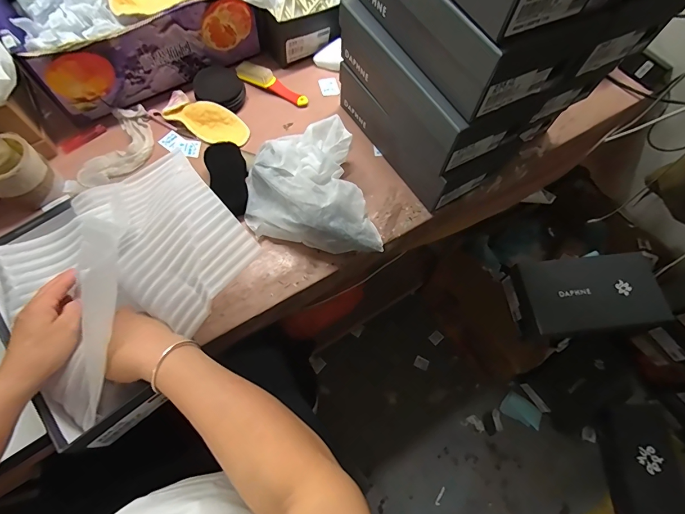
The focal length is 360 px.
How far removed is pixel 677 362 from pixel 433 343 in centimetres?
65.7

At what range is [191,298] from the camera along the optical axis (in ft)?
1.38

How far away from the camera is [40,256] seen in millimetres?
474

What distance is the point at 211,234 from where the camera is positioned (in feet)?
1.39

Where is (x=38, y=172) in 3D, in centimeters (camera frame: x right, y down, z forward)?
(-46.1, -12.7, 55.0)

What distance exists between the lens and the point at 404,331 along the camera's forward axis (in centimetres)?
122.4

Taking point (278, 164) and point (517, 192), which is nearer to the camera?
point (278, 164)

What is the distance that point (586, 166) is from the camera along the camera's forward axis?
0.95m

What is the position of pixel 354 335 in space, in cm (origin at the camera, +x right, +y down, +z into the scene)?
(3.8, 26.2, 121.1)

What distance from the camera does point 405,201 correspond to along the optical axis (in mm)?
633

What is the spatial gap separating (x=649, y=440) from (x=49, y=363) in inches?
55.04

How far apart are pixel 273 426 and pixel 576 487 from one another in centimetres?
117.0

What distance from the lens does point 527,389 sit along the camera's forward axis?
115.1 cm

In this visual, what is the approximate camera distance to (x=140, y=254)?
0.45 meters

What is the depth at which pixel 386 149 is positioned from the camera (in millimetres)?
659

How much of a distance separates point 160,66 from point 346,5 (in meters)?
0.35

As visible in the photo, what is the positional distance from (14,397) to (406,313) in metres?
1.03

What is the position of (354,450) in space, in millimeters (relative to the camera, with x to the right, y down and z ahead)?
(37, 590, 1106)

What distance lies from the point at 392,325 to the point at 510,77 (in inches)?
36.56

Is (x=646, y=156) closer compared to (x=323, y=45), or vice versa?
(x=323, y=45)

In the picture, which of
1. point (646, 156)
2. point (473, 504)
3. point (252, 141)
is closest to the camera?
point (252, 141)

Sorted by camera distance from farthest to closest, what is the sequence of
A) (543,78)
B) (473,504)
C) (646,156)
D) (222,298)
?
(473,504)
(646,156)
(222,298)
(543,78)

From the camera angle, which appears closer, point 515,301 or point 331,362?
point 515,301
